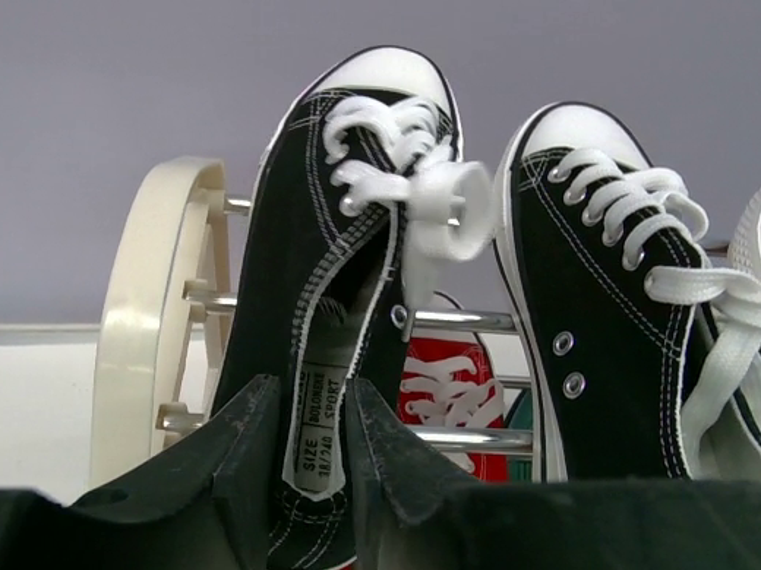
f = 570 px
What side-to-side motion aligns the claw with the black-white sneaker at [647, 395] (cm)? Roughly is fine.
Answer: 10 centimeters to the right.
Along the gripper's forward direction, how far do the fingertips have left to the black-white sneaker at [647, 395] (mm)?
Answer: Approximately 8 millimeters.
